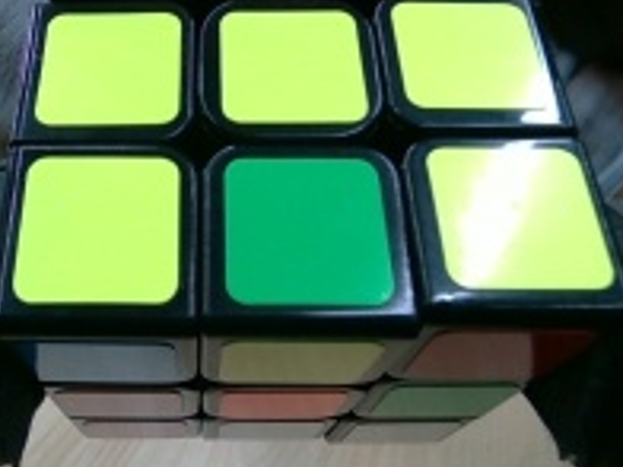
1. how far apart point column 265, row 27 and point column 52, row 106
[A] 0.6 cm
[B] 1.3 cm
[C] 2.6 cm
C
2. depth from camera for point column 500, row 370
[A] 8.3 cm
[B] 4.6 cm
A
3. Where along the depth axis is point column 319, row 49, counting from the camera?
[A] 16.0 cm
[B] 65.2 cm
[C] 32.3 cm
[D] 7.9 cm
D
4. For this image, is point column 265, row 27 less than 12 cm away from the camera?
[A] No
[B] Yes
B
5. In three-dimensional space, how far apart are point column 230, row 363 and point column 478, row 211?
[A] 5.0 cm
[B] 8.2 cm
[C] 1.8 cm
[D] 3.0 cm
D
